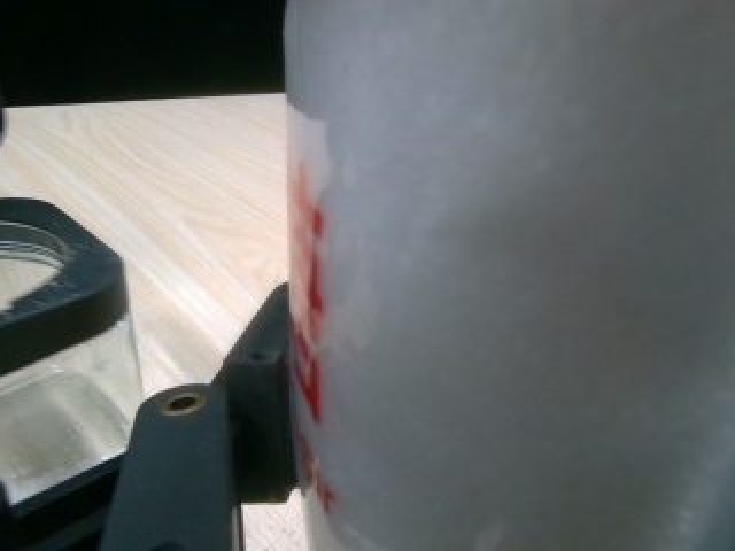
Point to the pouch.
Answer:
(607,265)

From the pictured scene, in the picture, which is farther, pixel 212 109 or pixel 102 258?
pixel 212 109

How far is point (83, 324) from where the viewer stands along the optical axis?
14.0cm

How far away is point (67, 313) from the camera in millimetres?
135

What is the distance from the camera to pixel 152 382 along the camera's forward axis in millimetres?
226

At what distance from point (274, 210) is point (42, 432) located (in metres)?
0.227

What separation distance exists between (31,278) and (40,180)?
10.80 inches

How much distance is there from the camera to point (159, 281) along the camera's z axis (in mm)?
291

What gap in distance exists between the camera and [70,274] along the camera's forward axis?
0.457 ft

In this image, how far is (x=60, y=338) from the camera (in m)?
0.137

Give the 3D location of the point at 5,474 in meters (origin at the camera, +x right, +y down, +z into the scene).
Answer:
(-0.124, 0.068, 0.180)

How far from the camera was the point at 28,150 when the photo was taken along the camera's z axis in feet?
1.364

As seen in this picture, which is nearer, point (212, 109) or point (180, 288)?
point (180, 288)

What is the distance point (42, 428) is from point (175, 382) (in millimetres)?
50

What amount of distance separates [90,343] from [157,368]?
90mm

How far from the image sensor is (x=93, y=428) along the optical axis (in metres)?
0.200

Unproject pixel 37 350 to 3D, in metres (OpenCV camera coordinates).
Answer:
(-0.084, 0.019, 0.134)

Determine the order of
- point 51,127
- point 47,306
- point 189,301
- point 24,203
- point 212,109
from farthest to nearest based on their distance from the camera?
point 212,109, point 51,127, point 189,301, point 24,203, point 47,306
